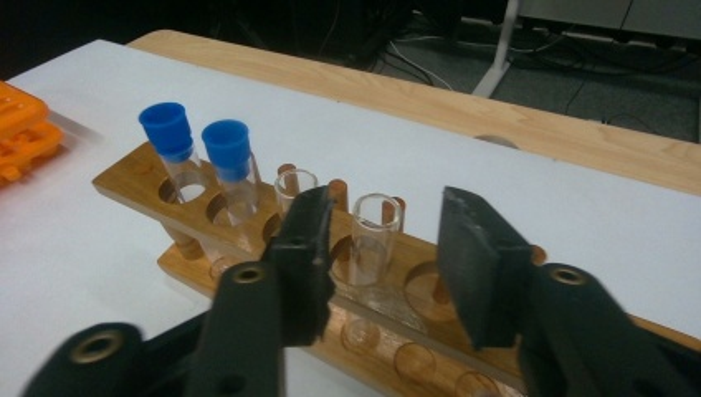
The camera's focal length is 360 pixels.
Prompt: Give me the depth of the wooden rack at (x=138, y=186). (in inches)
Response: About 6.5 inches.

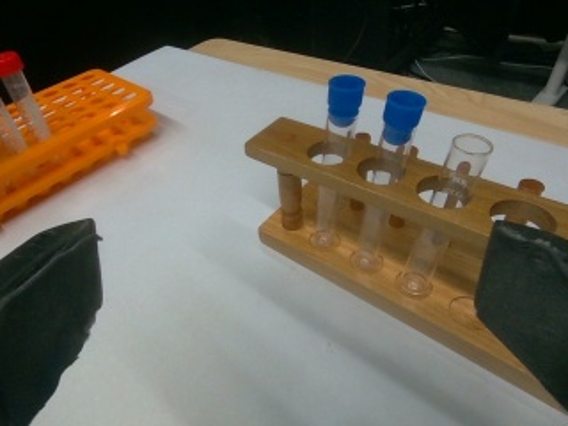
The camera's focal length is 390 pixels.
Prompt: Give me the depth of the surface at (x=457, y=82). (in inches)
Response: About 66.5 inches.

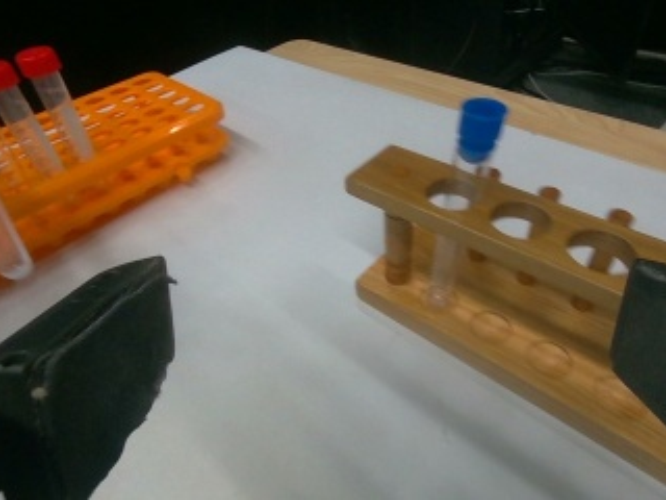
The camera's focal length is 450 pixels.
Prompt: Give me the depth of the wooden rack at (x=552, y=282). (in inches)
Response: About 6.2 inches.

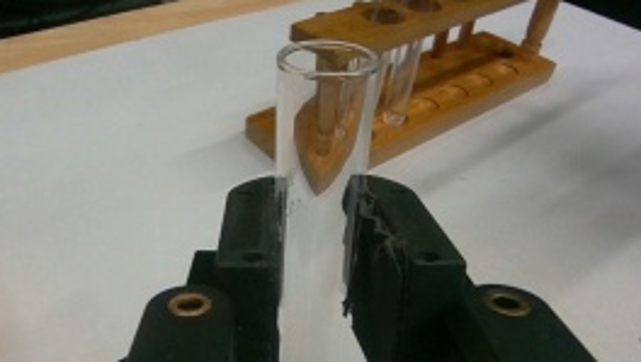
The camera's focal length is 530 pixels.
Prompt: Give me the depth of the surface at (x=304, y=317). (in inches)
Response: About 3.6 inches.

